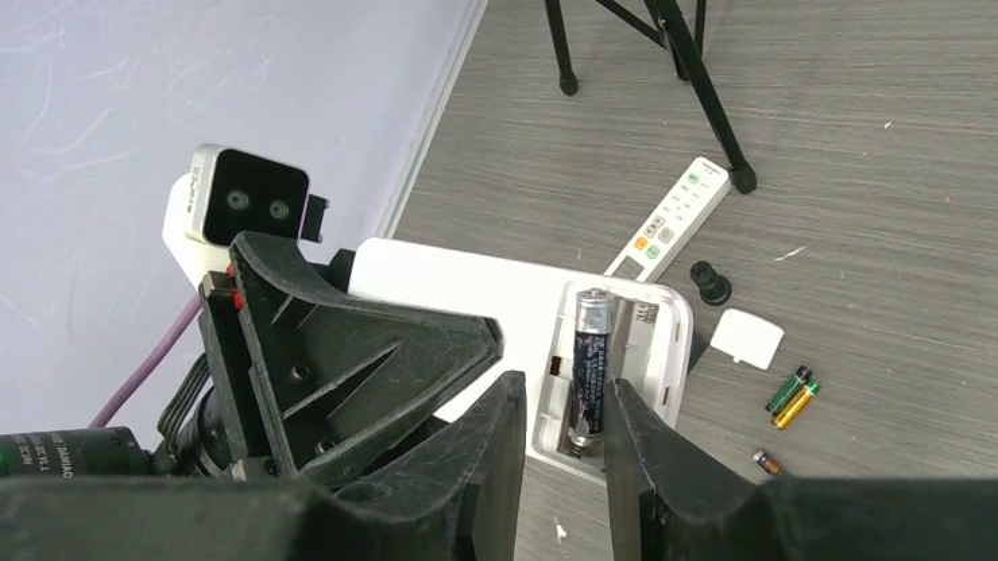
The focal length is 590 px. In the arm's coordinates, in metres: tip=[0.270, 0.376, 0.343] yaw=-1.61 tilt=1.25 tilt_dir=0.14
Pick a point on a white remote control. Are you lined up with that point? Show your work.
White remote control: pixel (677, 219)
Spot straight below the gripper: (569, 393)
Offset right in the picture ≈ -0.055 m (measured in the arm's xy plane; from this camera angle, the point appears right of the landing spot)
Offset up in the picture ≈ 0.210 m
Picture right, in the arm's axes = (cos(yaw), sin(yaw)) = (cos(-1.61), sin(-1.61)) = (-0.039, -0.999)
Picture up, in the arm's axes = (-sin(yaw), cos(yaw)) = (0.999, -0.039)
Move = offset right × picture right + offset up × picture up = -0.055 × (-0.039, -0.999) + 0.210 × (0.999, -0.039) = (0.212, 0.047) m
Target = tip + move = (0.270, 0.376) + (0.212, 0.047) = (0.482, 0.423) m
Distance to move = √(0.212² + 0.047²) = 0.217 m
Lined up (within 0.02 m)? 0.217 ≥ 0.02, so no
